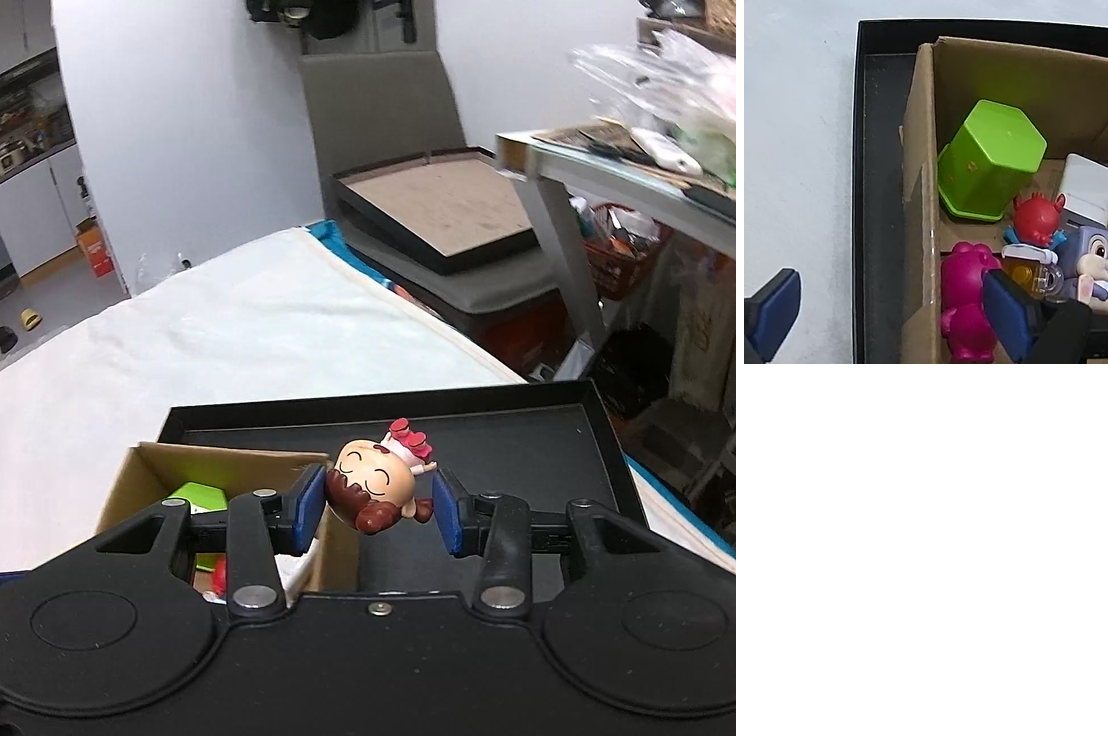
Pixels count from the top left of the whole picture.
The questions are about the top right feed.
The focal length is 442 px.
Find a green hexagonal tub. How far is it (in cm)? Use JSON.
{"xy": [987, 156], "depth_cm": 22.4}
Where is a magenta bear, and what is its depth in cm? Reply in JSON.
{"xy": [966, 300], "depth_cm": 21.4}
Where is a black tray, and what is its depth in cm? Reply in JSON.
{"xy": [879, 192], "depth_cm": 28.9}
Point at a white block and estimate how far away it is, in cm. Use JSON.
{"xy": [1086, 186], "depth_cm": 26.1}
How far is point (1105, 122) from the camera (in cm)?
26.1
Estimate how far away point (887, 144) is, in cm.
30.9
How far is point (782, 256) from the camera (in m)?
0.267
